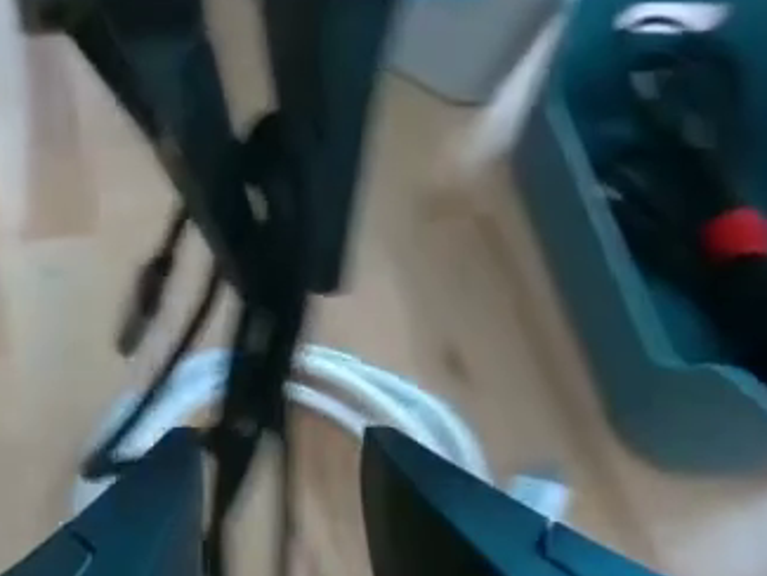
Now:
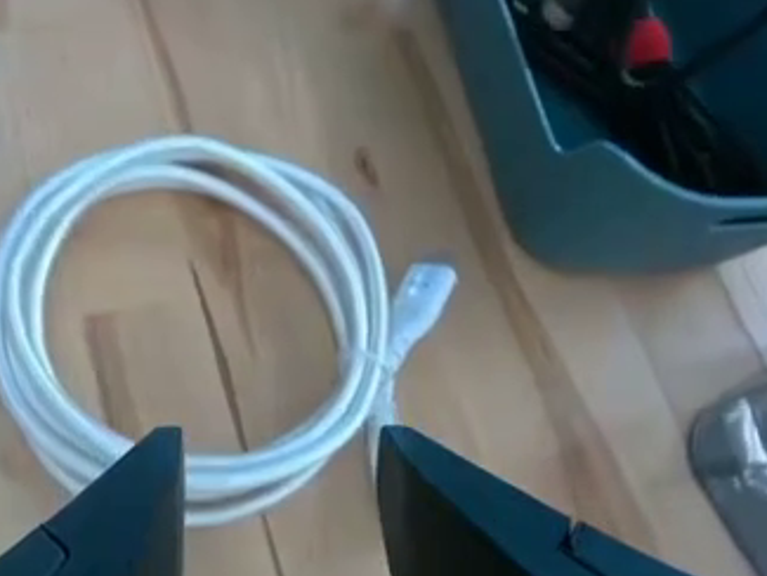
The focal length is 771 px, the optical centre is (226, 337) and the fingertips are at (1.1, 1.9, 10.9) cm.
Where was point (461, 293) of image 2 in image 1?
[567, 510]
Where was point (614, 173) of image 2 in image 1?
[730, 395]
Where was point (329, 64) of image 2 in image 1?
[414, 257]
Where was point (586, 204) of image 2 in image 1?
[696, 413]
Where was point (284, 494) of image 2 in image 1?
out of view
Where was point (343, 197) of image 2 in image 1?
[438, 403]
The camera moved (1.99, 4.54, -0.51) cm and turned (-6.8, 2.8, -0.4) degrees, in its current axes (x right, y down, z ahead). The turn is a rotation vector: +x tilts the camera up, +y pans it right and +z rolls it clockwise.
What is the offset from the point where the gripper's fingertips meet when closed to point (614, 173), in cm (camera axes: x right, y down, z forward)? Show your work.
Match in image 1: (730, 395)
Lens distortion: small
With the camera's turn undone = (730, 395) rotated by (6.8, -2.8, 0.4) degrees = (677, 306)
Shift in y = 306 - 173 = 133 px
Pixels from centre = 306 - 337 = -31 px
Depth = (focal length * move down - pixels from centre * move ahead) / shift = (771 * 4.54 - (-31) * (-0.51)) / 133 = (3500.34 - 15.81) / 133 = 3484.53 / 133 = 26.2 cm
Right of the camera = (x - centre x) * depth / focal length = (614 - 226) * 26.2 / 771 = 13.2 cm
Down from the camera = (y - centre y) * depth / focal length = (173 - 337) * 26.2 / 771 = -5.6 cm
From the fingertips = (right, down, depth) - fingertips = (13.2, -5.6, 26.2) - (1.1, 1.9, 10.9) = (12.1, -7.5, 15.3) cm
Between the fingers? no
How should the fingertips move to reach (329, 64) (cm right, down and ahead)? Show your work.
Match in image 1: (414, 257)
Lens distortion: small
With the camera's turn undone = (414, 257) rotated by (6.8, -2.8, 0.4) degrees = (379, 165)
Shift in y = 165 - 64 = 101 px
Pixels from centre = 165 - 337 = -172 px
Depth = (focal length * move down - pixels from centre * move ahead) / shift = (771 * 4.54 - (-172) * (-0.51)) / 101 = (3500.34 - 87.72) / 101 = 3412.62 / 101 = 33.8 cm
Right of the camera = (x - centre x) * depth / focal length = (329 - 226) * 33.8 / 771 = 4.5 cm
Down from the camera = (y - centre y) * depth / focal length = (64 - 337) * 33.8 / 771 = -12.0 cm
From the fingertips = (right, down, depth) - fingertips = (4.5, -12.0, 33.8) - (1.1, 1.9, 10.9) = (3.4, -13.9, 22.9) cm
Between the fingers? no
